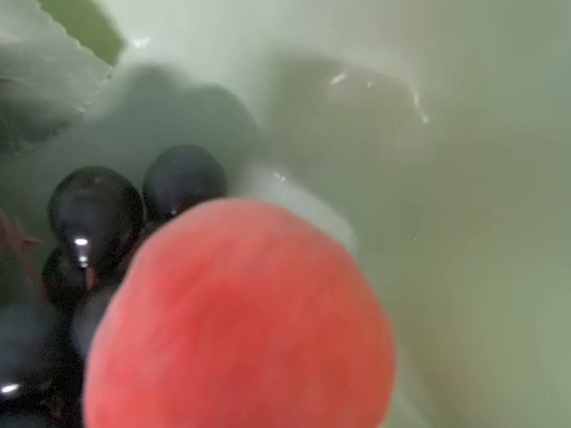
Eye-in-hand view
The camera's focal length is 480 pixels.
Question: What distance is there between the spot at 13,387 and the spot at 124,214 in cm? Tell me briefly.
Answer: It comes to 3.4 cm.

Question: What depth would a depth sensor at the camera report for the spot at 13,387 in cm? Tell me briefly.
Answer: About 8.6 cm from the camera.

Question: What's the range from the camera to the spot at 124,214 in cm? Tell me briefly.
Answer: I'd say 9.2 cm.

